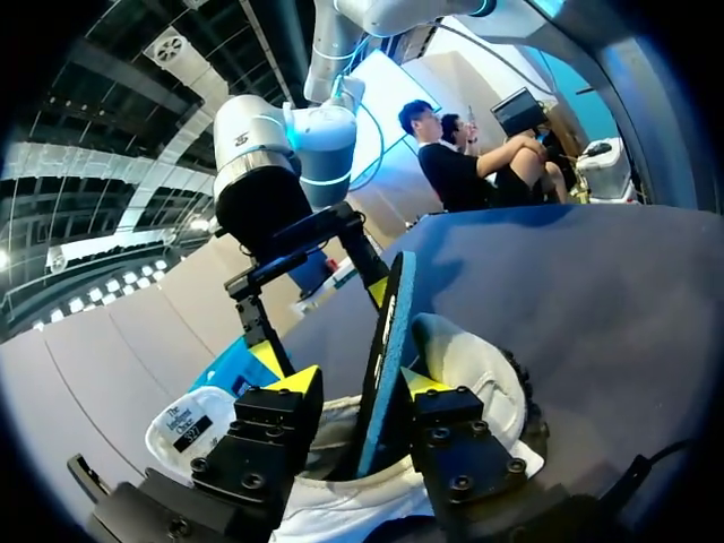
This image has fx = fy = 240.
Straight-line distance, the spot at pixel 485,149 to the spot at pixel 171,260 (metres)? Digits only.
=> 7.72
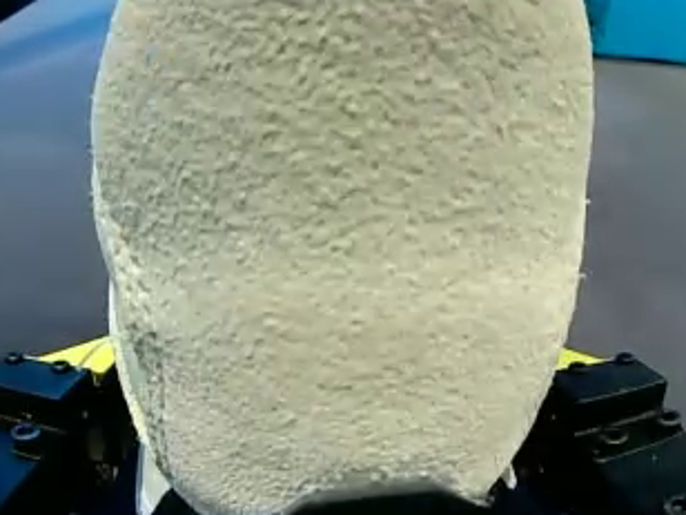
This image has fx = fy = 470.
Straight-line distance, the spot at pixel 81,409 to the spot at pixel 237,16 (metres)? Digits only.
=> 0.07
